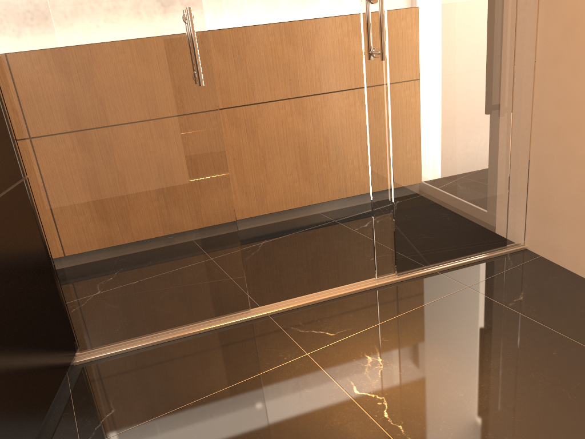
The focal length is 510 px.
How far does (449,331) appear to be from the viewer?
238cm

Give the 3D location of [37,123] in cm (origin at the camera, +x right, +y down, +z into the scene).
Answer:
(-106, -40, 212)

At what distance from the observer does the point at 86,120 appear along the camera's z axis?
2172mm

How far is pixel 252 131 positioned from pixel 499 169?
1683mm

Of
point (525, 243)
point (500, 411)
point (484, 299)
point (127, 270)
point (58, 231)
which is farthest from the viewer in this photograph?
point (525, 243)

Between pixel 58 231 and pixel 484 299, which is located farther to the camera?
pixel 484 299

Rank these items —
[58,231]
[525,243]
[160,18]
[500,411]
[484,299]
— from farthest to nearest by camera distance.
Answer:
[525,243]
[484,299]
[58,231]
[160,18]
[500,411]

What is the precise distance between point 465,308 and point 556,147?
1.00m

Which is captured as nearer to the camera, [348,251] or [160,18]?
[160,18]

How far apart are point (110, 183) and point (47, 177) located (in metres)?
0.26

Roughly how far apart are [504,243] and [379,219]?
86cm

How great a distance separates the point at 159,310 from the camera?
2.54 meters

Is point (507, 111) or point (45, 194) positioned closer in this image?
point (45, 194)

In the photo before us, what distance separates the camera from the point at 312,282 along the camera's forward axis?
2989 millimetres

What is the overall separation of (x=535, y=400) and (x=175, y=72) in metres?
1.98

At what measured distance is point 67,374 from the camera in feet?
7.85

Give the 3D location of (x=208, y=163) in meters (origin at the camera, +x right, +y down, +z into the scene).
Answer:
(-0.40, -0.26, 2.39)

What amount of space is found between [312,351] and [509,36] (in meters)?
1.88

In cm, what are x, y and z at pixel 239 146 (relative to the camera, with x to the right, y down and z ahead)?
(-38, -53, 364)

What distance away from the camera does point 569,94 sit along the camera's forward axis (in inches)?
101

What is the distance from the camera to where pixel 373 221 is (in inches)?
109

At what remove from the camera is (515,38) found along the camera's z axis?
8.63 ft

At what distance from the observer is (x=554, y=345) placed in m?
2.21
